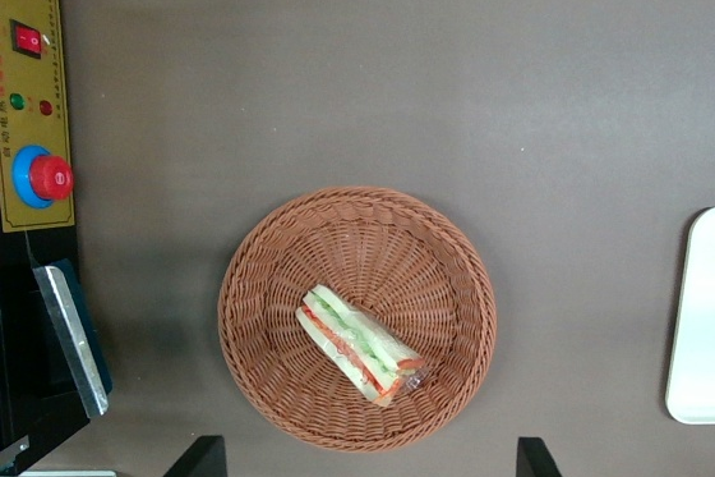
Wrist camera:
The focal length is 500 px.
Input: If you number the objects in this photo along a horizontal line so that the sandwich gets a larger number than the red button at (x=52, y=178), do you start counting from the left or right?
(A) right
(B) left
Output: (B) left
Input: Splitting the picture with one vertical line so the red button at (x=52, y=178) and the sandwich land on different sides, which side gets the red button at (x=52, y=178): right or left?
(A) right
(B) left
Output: (B) left
